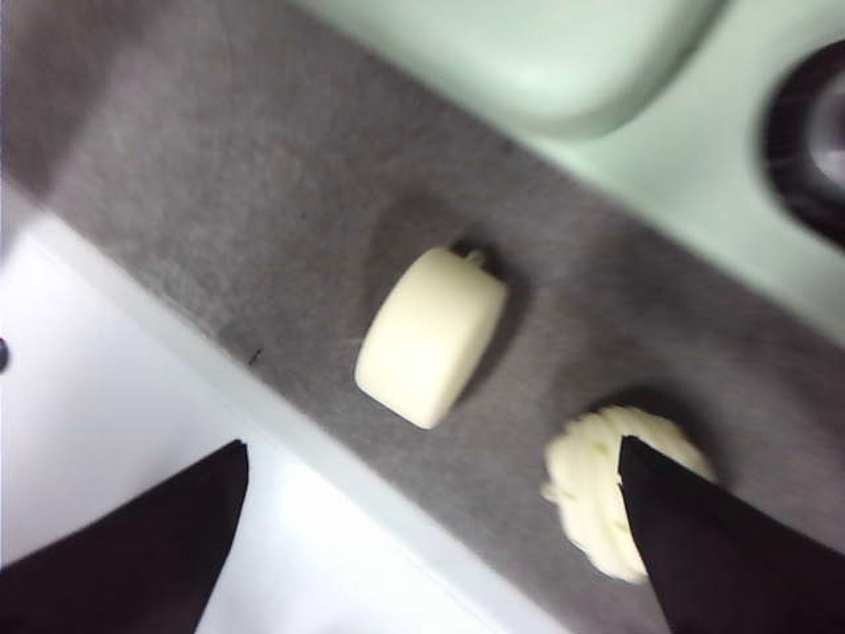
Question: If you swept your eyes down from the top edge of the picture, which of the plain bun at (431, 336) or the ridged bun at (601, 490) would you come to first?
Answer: the plain bun

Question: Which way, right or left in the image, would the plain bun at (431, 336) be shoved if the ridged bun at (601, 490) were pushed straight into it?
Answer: left

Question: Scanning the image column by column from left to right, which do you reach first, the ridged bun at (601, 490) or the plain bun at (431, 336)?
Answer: the plain bun

